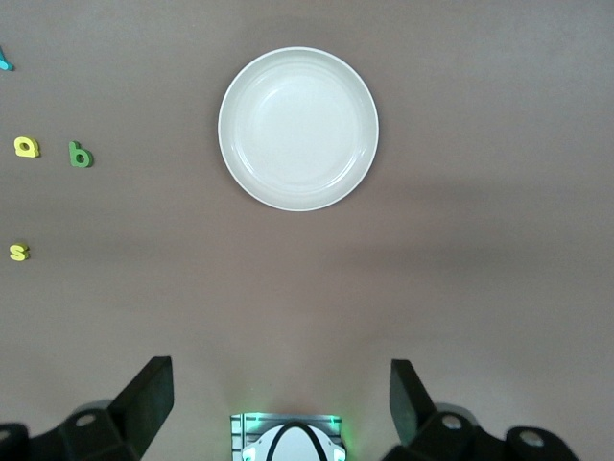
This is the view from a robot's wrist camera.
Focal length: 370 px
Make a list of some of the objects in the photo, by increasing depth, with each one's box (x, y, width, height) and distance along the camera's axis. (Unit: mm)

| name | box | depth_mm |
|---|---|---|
| white plate | [218, 47, 161, 164] | 472 |
| green letter b | [69, 141, 24, 27] | 486 |

